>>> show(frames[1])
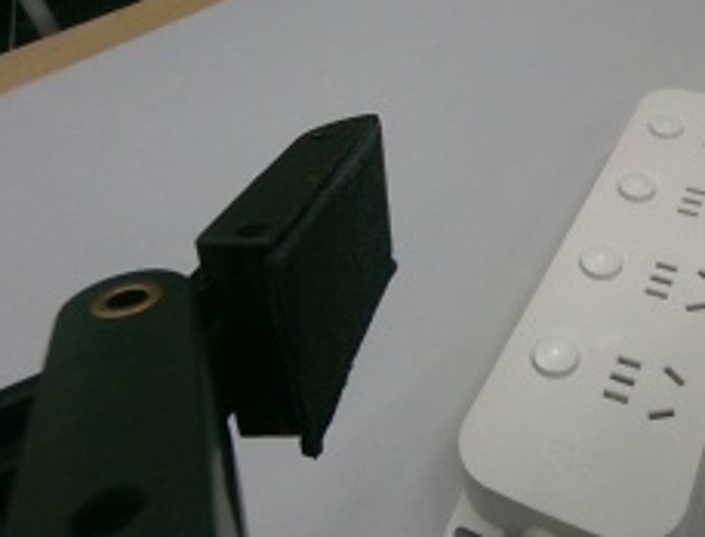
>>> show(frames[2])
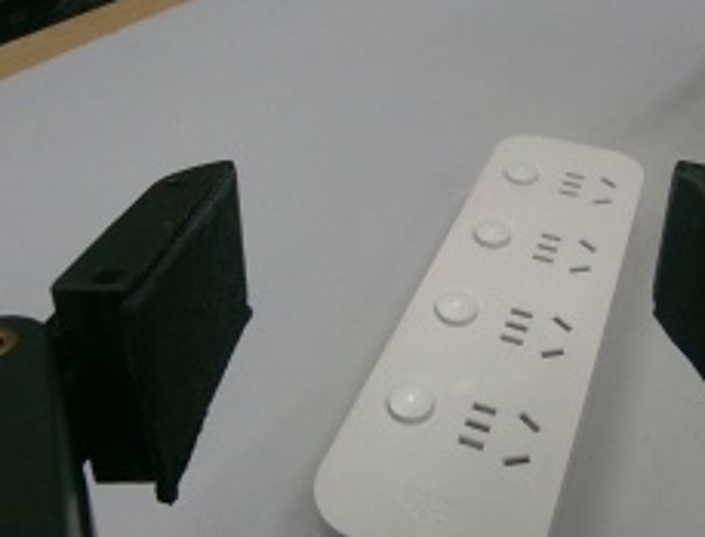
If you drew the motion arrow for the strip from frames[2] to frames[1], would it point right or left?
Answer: right
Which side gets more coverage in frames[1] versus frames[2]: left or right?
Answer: left
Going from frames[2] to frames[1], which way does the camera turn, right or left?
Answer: left
